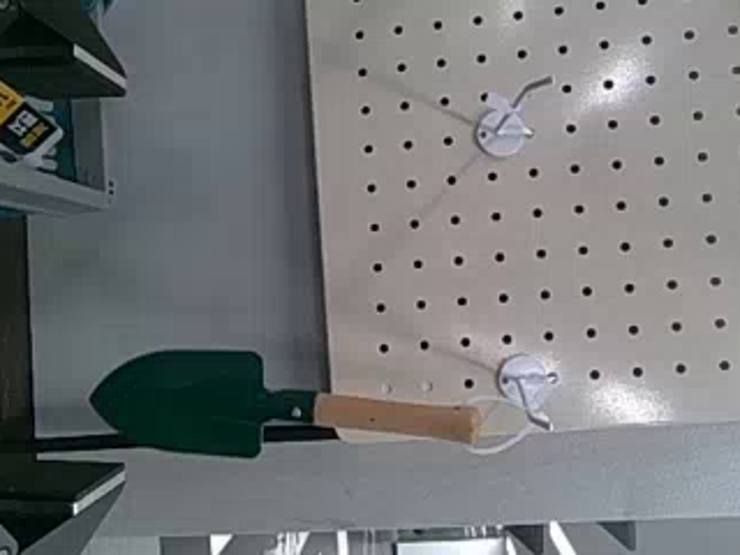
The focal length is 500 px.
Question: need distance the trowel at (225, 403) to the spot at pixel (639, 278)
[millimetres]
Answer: About 284 millimetres.

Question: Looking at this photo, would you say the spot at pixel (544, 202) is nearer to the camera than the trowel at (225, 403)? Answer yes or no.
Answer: No.

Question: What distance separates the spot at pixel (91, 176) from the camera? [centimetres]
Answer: About 28.9 centimetres.

